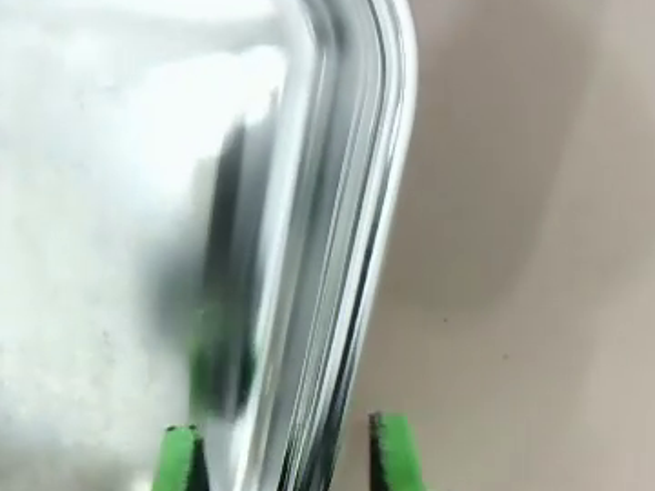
Query: Range to the surface at 79,70?
Result: Approx. 134 millimetres
Query: Along the viewing direction, how far away is the surface at 390,257?
Result: Approx. 149 millimetres
Query: From where this photo was taken, how far away is the surface at 484,386?
Result: Approx. 161 millimetres
Query: How far is the surface at 199,235 from me, looking through this camera?
Result: Approx. 146 millimetres
Query: Would you say the surface at 248,217 is behind the surface at 532,435, depth-wise, from the camera's view?
Result: No
